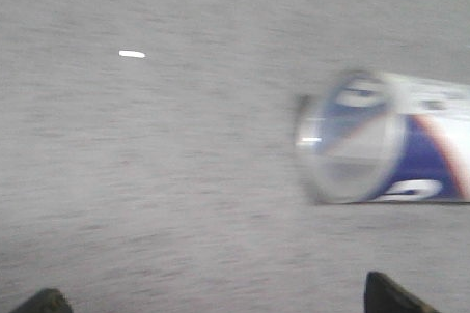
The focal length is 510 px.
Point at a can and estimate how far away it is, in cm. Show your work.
Pixel: (387, 136)
Edge pixels: (422, 79), (422, 200)
Size in pixels = 200 − 79 = 121 px
Real size ≈ 6.8 cm
Distance = focal length × real size ÷ size in pixels = 510 × 6.8 ÷ 121 = 28.7 cm
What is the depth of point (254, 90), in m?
0.33
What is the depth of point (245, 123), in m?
0.32
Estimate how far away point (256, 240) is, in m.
0.29
